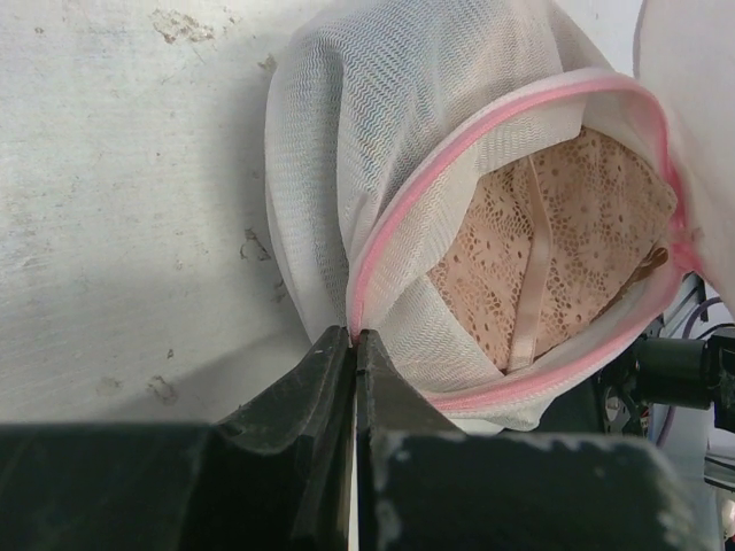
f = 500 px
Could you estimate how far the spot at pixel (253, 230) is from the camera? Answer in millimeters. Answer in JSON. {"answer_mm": 189}
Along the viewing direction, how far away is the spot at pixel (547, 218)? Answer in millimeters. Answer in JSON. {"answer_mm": 195}
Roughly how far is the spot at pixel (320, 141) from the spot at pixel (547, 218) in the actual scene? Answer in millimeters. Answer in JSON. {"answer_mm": 100}
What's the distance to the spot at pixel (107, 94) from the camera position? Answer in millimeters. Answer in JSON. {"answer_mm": 154}
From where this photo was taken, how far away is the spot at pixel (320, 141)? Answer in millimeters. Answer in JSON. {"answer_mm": 143}
